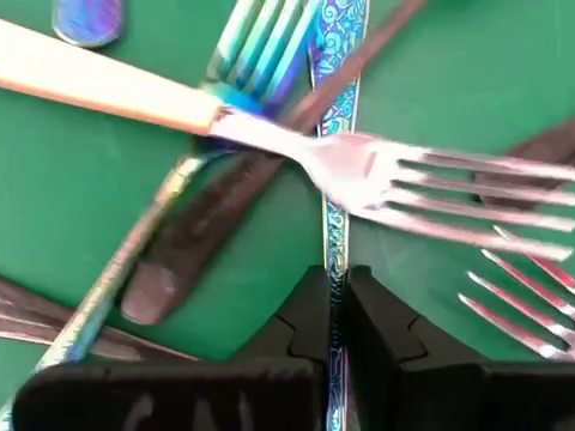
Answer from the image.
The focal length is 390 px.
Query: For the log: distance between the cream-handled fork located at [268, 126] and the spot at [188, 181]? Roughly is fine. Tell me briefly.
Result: ~26 millimetres
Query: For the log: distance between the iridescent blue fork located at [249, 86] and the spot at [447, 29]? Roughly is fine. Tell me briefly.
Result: ~61 millimetres
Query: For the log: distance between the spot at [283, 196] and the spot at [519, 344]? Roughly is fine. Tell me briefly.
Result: ~82 millimetres
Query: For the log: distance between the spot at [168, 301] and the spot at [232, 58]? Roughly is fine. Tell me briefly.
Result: ~68 millimetres
